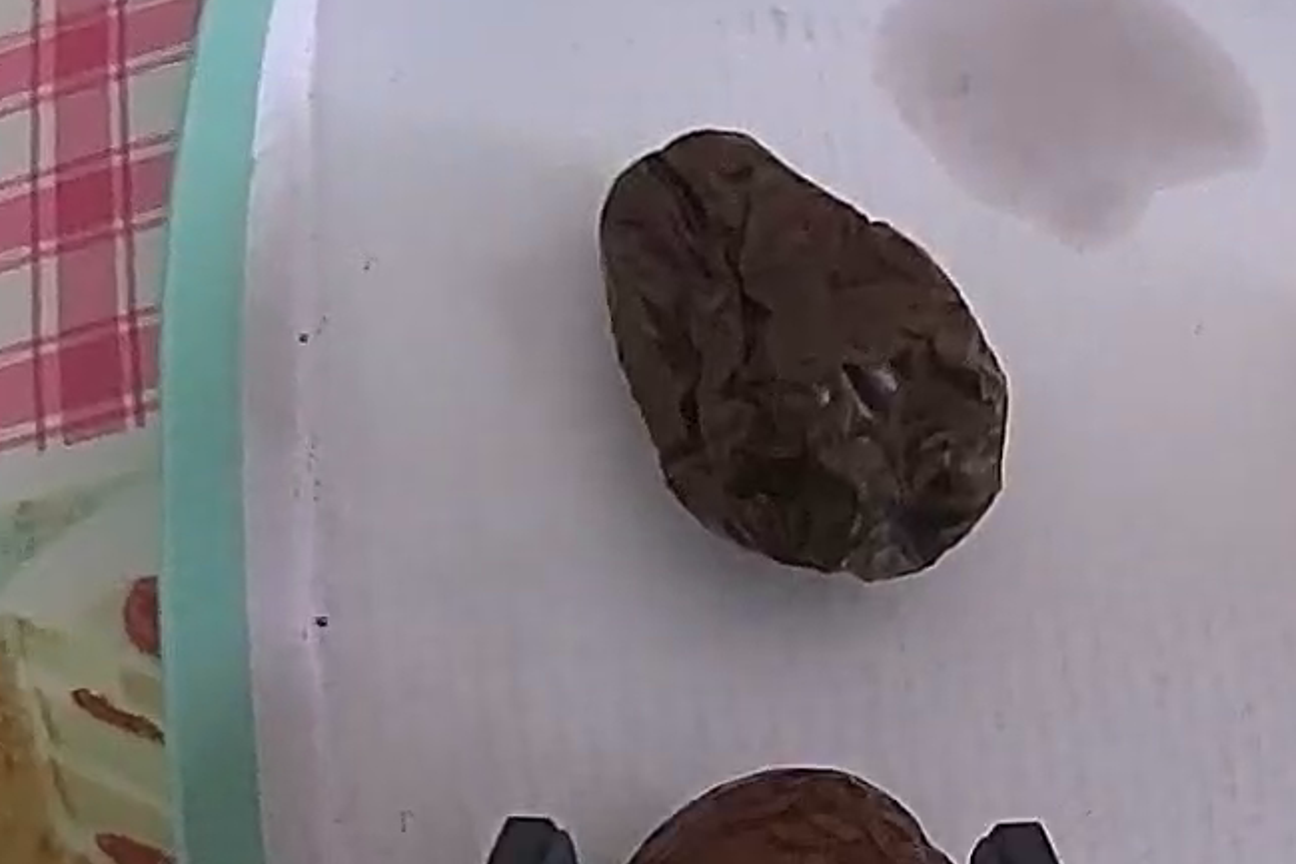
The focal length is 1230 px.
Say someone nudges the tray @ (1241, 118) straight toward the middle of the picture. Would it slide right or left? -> Left.
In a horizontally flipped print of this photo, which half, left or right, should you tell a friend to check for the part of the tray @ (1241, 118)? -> Left.
